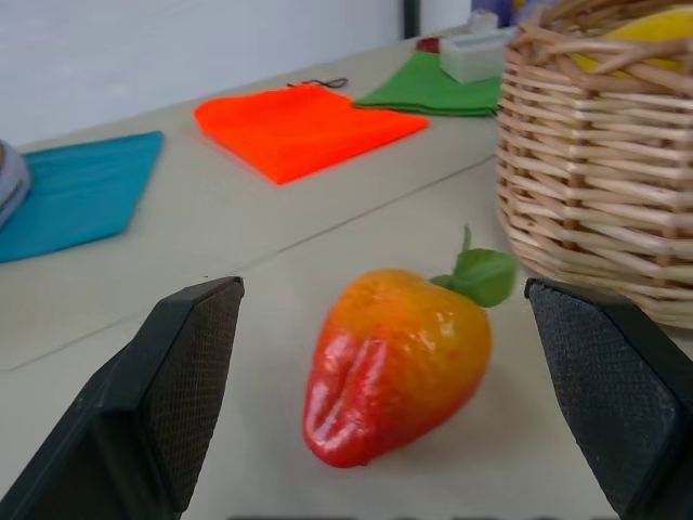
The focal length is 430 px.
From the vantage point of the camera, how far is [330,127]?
1.353 feet

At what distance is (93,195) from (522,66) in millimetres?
336

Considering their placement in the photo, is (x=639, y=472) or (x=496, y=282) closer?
(x=639, y=472)

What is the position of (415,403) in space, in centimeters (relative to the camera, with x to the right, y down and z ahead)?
(2.2, 4.5, 13.5)

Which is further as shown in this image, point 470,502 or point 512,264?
point 512,264

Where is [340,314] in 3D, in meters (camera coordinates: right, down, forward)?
(-0.002, 0.020, 0.157)

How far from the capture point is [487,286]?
0.174 m

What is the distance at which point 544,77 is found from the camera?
17.0 centimetres

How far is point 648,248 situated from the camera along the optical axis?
15.5 cm

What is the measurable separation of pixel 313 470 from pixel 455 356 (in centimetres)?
6.2

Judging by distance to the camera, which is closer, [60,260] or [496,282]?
[496,282]

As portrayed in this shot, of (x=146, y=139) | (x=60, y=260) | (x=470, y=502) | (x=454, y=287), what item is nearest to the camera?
(x=470, y=502)

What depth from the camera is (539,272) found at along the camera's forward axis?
20.5cm

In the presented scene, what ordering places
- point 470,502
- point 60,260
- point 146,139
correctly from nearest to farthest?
point 470,502, point 60,260, point 146,139

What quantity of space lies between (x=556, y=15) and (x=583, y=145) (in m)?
0.114

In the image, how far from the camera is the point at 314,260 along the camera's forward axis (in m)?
0.252

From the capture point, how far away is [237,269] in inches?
9.98

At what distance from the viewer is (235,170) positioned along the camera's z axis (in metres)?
0.370

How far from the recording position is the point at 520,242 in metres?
0.209

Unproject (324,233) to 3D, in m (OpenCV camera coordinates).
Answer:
(-0.014, -0.017, 0.273)

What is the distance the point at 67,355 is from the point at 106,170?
0.786 feet

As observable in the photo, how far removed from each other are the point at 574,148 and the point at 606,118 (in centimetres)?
1.5

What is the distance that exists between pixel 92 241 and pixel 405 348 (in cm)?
25.9
